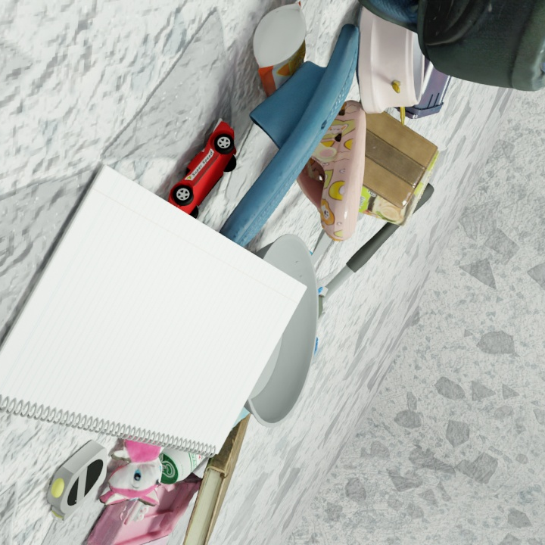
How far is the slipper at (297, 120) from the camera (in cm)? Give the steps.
Opposite edges: (350, 23), (220, 232)
Physical span parallel to the image plane: about 20.8 cm
Apparent span = sqrt((350 - 220)^2 + (232 - 23)^2) = 246 px
Focal length: about 690 px
Depth = focal length * physical span / apparent span = 690 * 20.8 / 246 = 58.3 cm
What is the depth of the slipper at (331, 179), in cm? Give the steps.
Opposite edges: (351, 99), (331, 239)
Physical span parallel to the image plane: about 15.4 cm
Apparent span = sqrt((351 - 331)^2 + (239 - 99)^2) = 141 px
Depth = focal length * physical span / apparent span = 690 * 15.4 / 141 = 75.4 cm
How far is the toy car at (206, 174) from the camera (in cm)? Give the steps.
Opposite edges: (233, 128), (177, 207)
Physical span parallel to the image plane: about 7.9 cm
Apparent span = sqrt((233 - 177)^2 + (207 - 128)^2) = 97 px
Depth = focal length * physical span / apparent span = 690 * 7.9 / 97 = 56.2 cm
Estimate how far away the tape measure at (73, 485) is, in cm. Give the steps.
Opposite edges: (105, 448), (50, 509)
Physical span parallel to the image plane: about 7.6 cm
Apparent span = sqrt((105 - 50)^2 + (509 - 448)^2) = 82 px
Depth = focal length * physical span / apparent span = 690 * 7.6 / 82 = 64.0 cm
